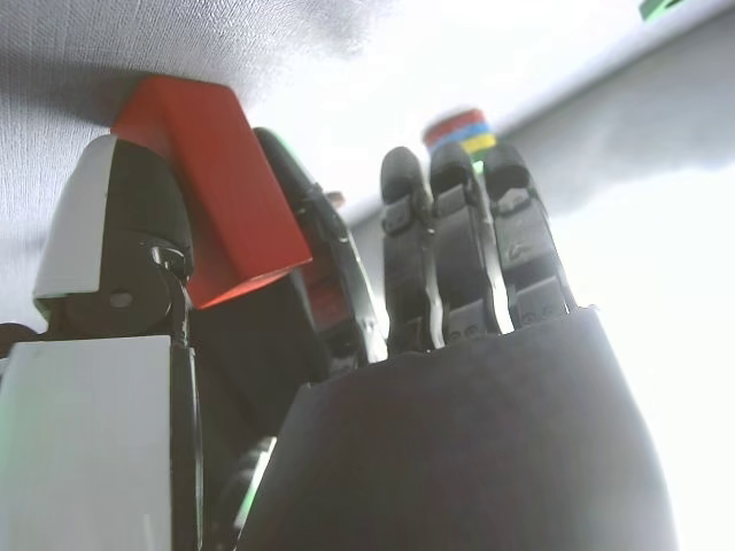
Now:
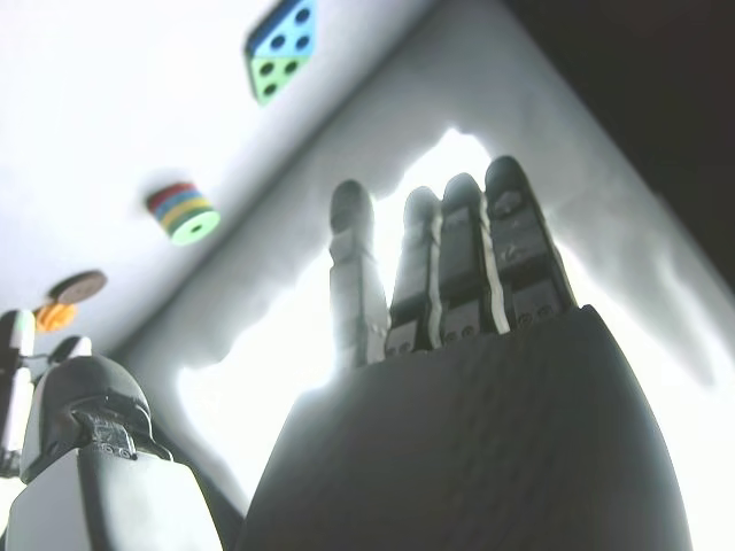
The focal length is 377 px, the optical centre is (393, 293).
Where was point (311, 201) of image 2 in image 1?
[586, 152]
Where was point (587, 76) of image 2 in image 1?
out of view
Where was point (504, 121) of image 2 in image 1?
out of view
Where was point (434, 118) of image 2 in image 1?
out of view
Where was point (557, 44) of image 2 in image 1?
out of view
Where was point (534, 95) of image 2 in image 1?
out of view
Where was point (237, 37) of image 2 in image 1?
out of view
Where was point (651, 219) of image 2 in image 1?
out of view
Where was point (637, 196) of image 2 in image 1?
out of view
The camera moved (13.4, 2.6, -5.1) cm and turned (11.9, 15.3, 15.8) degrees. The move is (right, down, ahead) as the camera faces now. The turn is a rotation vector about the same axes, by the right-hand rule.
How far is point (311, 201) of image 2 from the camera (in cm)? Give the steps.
In image 1: (586, 152)
Lens distortion: small
Corrected for the turn = (586, 152) rotated by (-11.9, -15.3, -15.8) degrees = (437, 215)
Shift in x = 437 - 311 = 126 px
Pixels from centre = 437 - 393 = 44 px
Depth = (focal length * move right - pixels from centre * move ahead) / shift = (377 * 13.4 - 44 * (-5.1)) / 126 = (5051.8 - (-224.4)) / 126 = 5276.2 / 126 = 41.9 cm
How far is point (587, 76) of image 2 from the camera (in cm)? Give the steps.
In image 1: out of view, so can't triangulate
Depth by eye ~ 31.7 cm
